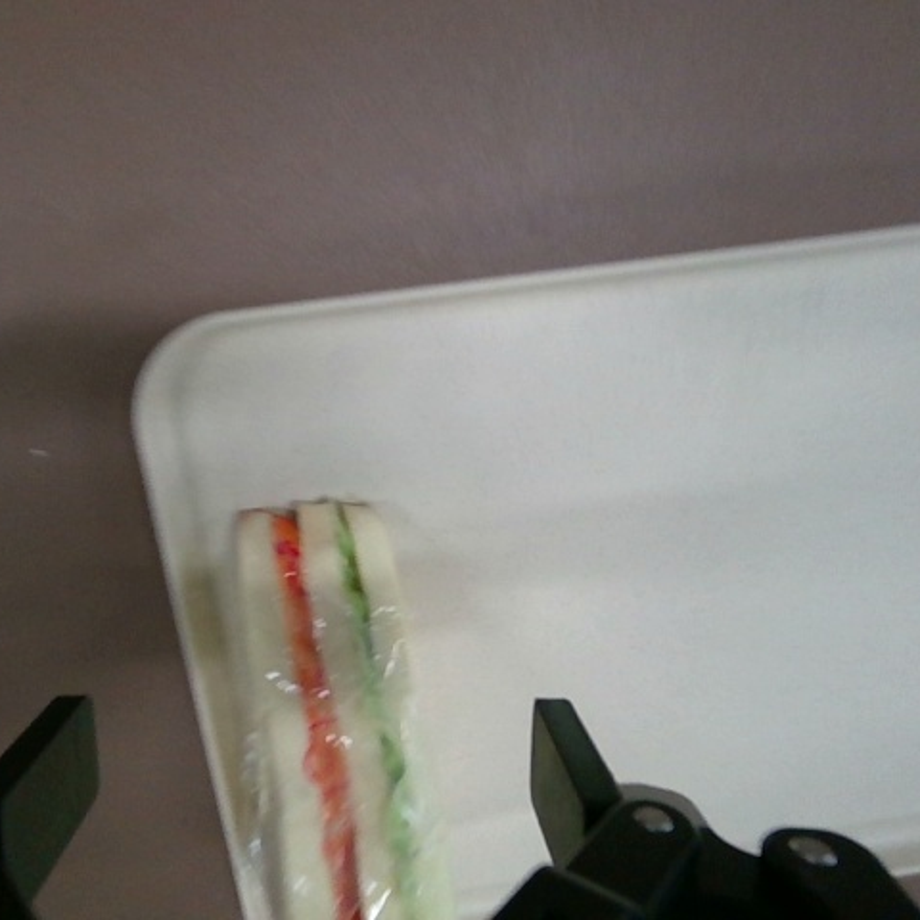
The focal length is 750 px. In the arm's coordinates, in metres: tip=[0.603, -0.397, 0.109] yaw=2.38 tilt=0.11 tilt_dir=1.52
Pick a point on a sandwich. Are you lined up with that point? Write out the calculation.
Sandwich: at (330, 738)
Going straight down, the gripper lands at: (317, 572)
Error right in the picture ≈ 0.002 m
Error up in the picture ≈ -0.037 m
Picture right, in the arm's axes = (cos(yaw), sin(yaw)) = (cos(2.38), sin(2.38)) = (-0.724, 0.690)
Picture up, in the arm's axes = (-sin(yaw), cos(yaw)) = (-0.690, -0.724)
Move = error right × picture right + error up × picture up = 0.002 × (-0.724, 0.690) + (-0.037) × (-0.690, -0.724) = (0.024, 0.028) m
Target = tip + move = (0.603, -0.397) + (0.024, 0.028) = (0.627, -0.369) m
Distance to move = √(0.024² + 0.028²) = 0.037 m
Lined up (within 0.02 m)? 0.037 ≥ 0.02, so no
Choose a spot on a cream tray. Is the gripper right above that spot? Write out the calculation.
Cream tray: at (675, 480)
Going straight down, the gripper lands at: (317, 572)
Error right in the picture ≈ 0.129 m
Error up in the picture ≈ 0.020 m
Picture right, in the arm's axes = (cos(yaw), sin(yaw)) = (cos(2.38), sin(2.38)) = (-0.724, 0.690)
Picture up, in the arm's axes = (-sin(yaw), cos(yaw)) = (-0.690, -0.724)
Move = error right × picture right + error up × picture up = 0.129 × (-0.724, 0.690) + 0.020 × (-0.690, -0.724) = (-0.107, 0.075) m
Target = tip + move = (0.603, -0.397) + (-0.107, 0.075) = (0.496, -0.322) m
Distance to move = √((-0.107)² + 0.075²) = 0.131 m
Lined up (within 0.02 m)? 0.131 ≥ 0.02, so no
